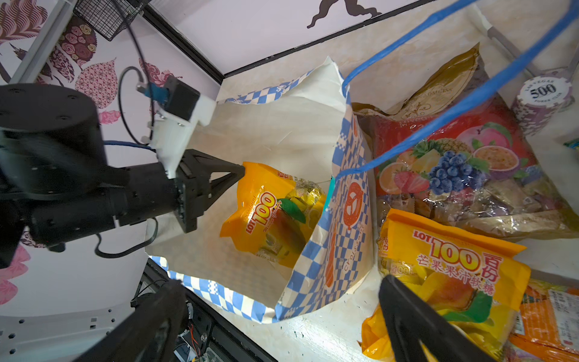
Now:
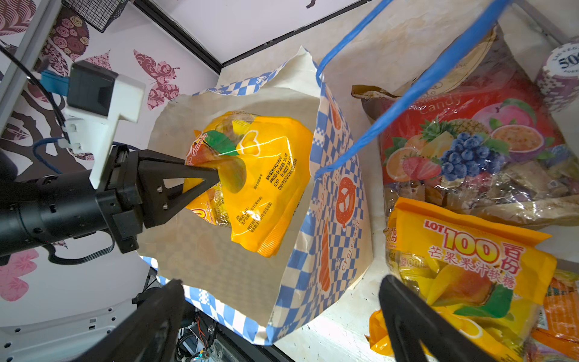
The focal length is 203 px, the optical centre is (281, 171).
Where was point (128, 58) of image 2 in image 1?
[133, 65]
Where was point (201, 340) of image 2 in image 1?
[193, 349]
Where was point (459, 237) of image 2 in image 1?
[444, 247]
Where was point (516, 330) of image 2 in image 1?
[496, 335]
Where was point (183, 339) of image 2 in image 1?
[175, 347]
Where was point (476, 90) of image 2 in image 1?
[460, 113]
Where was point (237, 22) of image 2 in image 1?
[240, 37]
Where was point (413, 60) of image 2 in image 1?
[405, 82]
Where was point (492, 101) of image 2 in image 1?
[474, 124]
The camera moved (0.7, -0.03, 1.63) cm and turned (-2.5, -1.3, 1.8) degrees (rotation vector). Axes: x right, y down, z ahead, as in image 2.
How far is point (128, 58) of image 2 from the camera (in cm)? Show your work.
In image 1: (133, 65)
Lens distortion: small, but non-square pixels can throw off triangulation
Depth by eye ≈ 64.3 cm
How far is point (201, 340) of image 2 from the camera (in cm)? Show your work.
In image 1: (193, 349)
Lens distortion: small, but non-square pixels can throw off triangulation
Depth by eye ≈ 45.5 cm
